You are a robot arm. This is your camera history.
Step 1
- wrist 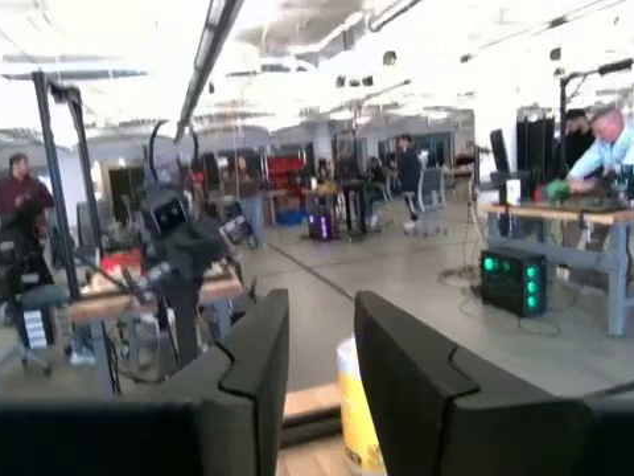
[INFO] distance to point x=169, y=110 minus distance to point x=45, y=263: 2.45 m
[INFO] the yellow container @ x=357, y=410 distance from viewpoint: 0.70 m
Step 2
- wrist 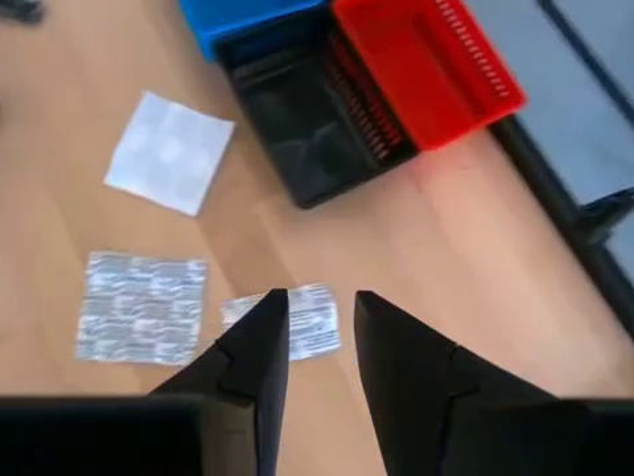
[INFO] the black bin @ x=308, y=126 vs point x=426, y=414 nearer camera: point x=426, y=414
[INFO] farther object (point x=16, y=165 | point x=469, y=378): point x=16, y=165
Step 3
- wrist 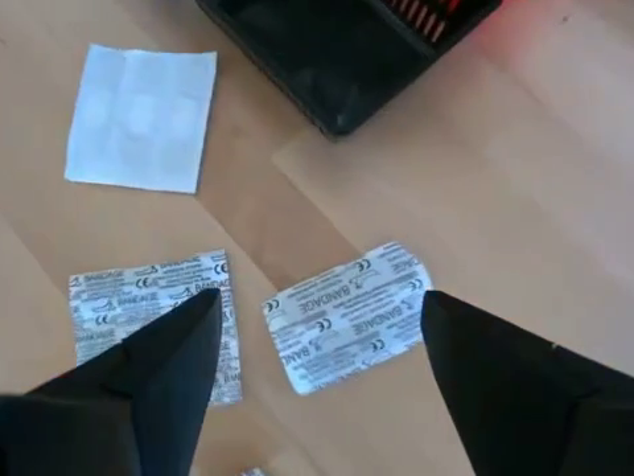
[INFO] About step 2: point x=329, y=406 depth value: 0.33 m
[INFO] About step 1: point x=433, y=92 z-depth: 5.75 m
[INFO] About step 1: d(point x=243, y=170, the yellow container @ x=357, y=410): 5.28 m
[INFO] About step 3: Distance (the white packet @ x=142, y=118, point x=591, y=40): 0.28 m
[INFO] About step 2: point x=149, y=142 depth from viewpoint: 0.35 m
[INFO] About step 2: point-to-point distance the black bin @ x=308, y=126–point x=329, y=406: 0.24 m
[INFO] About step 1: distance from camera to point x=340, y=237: 6.43 m
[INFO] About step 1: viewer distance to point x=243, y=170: 5.73 m
